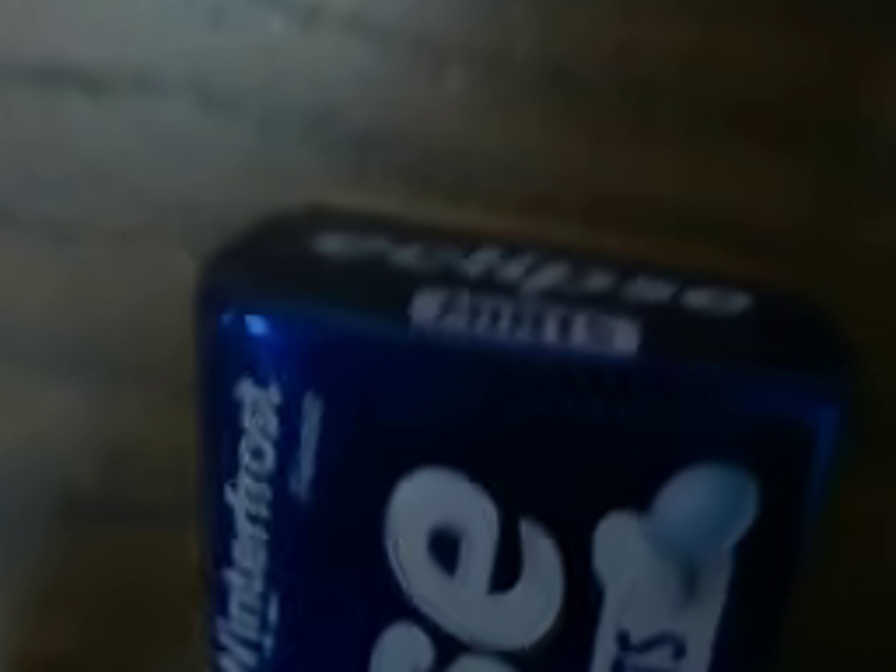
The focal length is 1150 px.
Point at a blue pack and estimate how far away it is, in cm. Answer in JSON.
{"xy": [470, 628], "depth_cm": 7.6}
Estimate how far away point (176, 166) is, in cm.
8.4
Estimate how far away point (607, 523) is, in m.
0.072
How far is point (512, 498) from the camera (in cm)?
7.2
